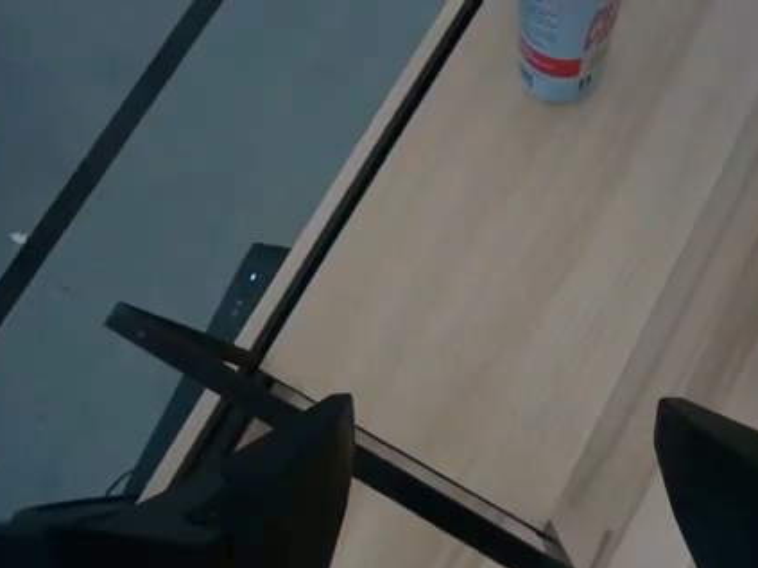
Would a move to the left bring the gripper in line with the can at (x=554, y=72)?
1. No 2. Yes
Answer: 1
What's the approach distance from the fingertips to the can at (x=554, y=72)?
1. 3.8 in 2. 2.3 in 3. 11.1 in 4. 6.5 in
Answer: 3
